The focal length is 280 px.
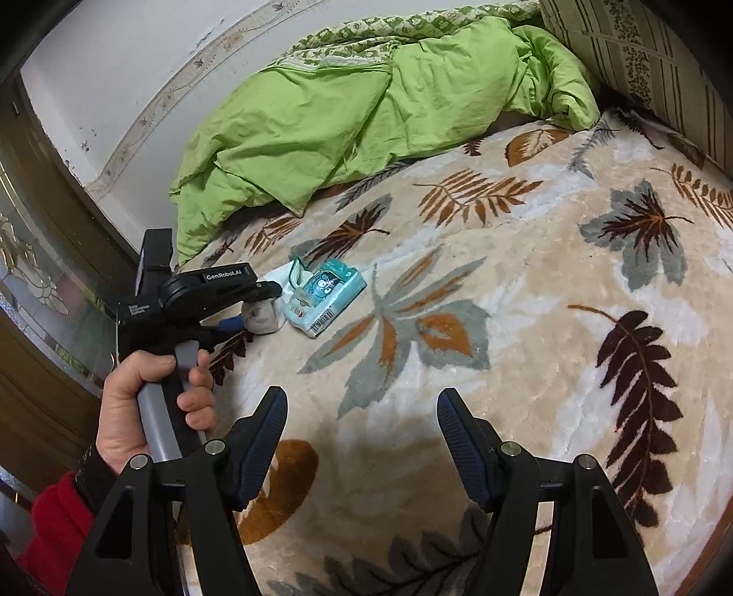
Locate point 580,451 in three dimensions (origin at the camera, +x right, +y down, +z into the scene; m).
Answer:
(0.113, 0.070, 0.100)

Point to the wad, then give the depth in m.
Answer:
(264, 319), 0.275 m

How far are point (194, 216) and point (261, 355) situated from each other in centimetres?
51.1

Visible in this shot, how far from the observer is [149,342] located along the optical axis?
160mm

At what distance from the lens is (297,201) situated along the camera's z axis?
463mm

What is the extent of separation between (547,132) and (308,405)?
53.1cm

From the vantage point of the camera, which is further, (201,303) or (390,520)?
(201,303)

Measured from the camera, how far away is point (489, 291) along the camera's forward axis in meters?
0.199

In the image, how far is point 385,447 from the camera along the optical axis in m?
0.161

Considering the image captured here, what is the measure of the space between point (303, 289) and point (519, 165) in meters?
0.319

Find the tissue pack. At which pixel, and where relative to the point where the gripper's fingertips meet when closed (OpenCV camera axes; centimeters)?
[325,294], offset (-3.5, -5.8, 13.8)

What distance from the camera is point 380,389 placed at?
192mm

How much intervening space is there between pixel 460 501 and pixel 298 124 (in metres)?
0.556

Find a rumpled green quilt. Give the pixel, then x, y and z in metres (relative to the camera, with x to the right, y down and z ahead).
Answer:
(344, 115), at (-0.030, -0.359, 0.408)

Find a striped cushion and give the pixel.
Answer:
[642, 55]

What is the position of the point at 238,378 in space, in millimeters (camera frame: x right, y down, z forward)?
(-128, 64, 271)

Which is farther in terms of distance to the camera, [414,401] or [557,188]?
[557,188]

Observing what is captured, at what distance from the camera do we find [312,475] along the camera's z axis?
167 millimetres

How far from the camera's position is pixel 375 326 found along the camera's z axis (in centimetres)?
23.4

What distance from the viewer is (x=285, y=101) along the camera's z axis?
40.7 centimetres

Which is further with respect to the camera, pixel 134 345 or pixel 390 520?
pixel 134 345
